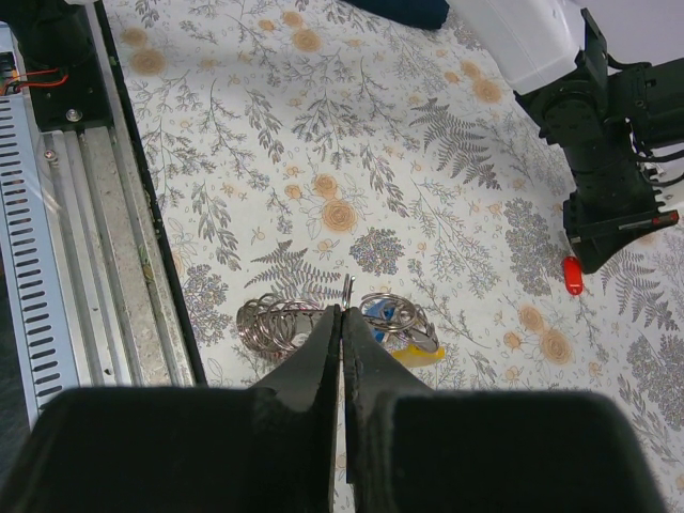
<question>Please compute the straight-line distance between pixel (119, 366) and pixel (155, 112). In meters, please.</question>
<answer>0.278</answer>
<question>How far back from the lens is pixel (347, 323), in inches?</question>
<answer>4.9</answer>
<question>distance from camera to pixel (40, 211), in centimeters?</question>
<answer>40.1</answer>
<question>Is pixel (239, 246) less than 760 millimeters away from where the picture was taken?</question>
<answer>Yes.</answer>
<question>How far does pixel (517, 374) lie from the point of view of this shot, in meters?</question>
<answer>0.453</answer>
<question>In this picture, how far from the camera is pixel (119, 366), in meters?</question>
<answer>0.369</answer>
